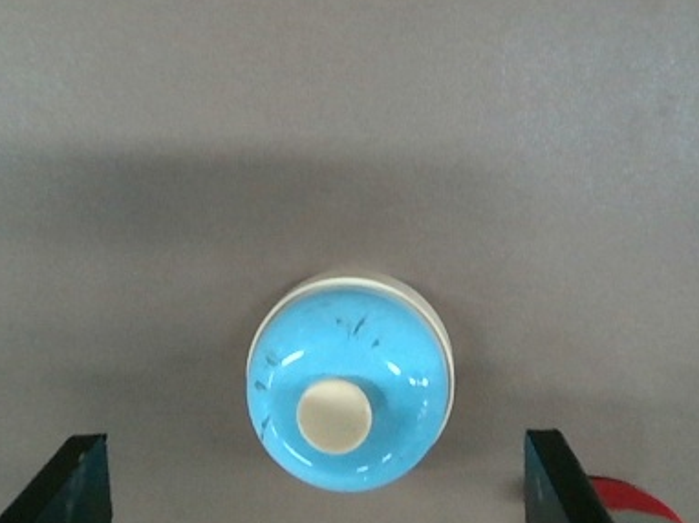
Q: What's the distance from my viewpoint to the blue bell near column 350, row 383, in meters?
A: Depth: 0.185m.
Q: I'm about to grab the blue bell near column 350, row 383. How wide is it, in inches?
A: Probably around 2.3in.
